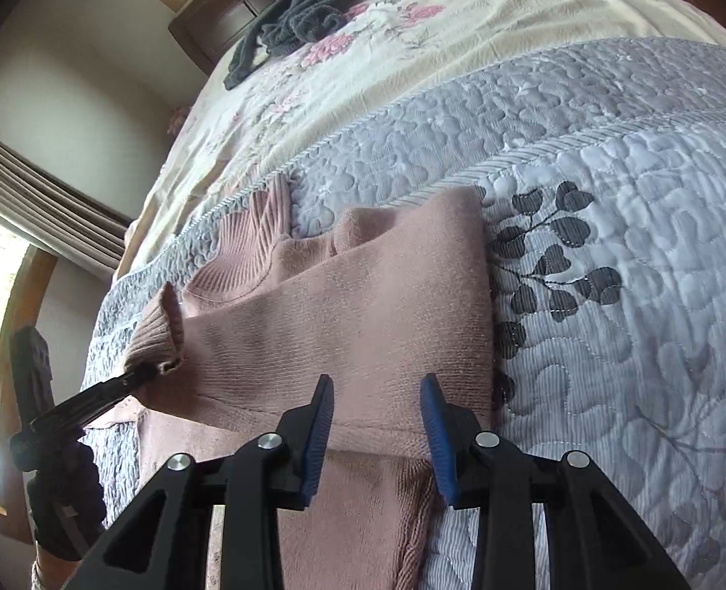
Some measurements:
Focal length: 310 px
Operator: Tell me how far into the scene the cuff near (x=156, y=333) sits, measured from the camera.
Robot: about 0.234 m
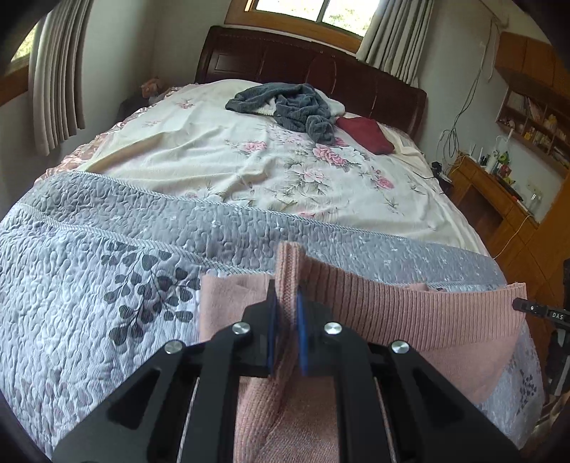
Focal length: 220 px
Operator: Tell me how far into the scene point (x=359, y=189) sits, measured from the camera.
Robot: about 0.696 m
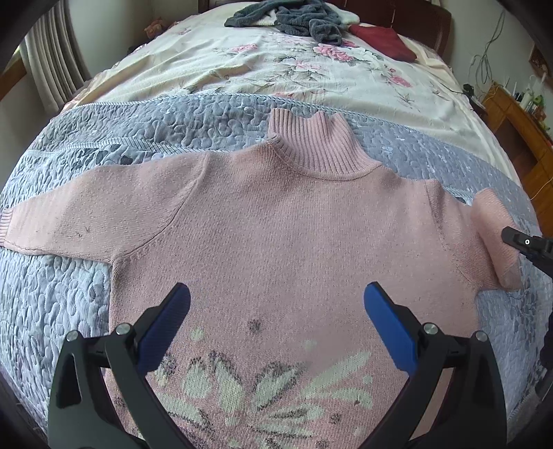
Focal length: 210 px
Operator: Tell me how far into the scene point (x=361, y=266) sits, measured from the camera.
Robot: about 0.215 m
